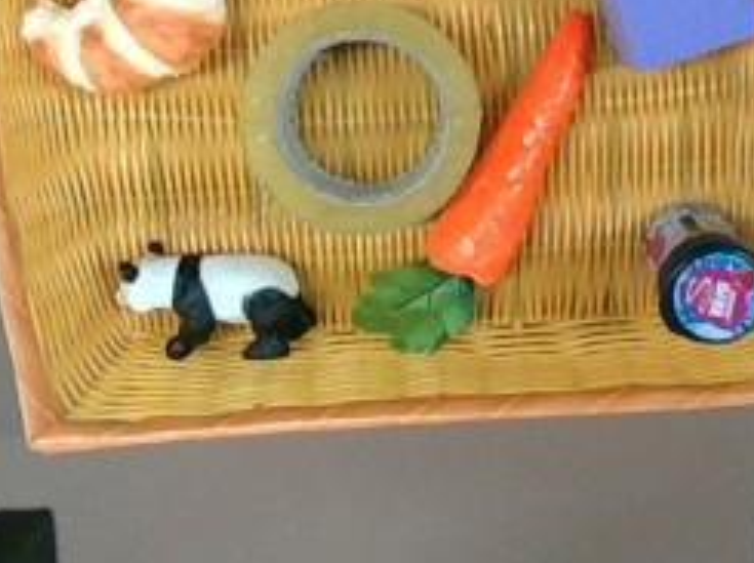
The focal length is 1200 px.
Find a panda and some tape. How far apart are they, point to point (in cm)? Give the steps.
Panda: at (210, 290), depth ≈ 58.3 cm
Tape: at (321, 198), depth ≈ 57.4 cm
Offset in the image plane ≈ 7.2 cm
Depth offset = 58.3 - 57.4 = 0.9 cm
Distance = sqrt(offset in the image plane^2 + depth offset^2) = sqrt(7.2^2 + 0.9^2) = 7.3 cm
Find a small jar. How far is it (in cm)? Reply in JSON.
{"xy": [709, 275], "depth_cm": 52.8}
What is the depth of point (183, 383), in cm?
58.4
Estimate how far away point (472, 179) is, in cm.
57.9
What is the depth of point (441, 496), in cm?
63.7
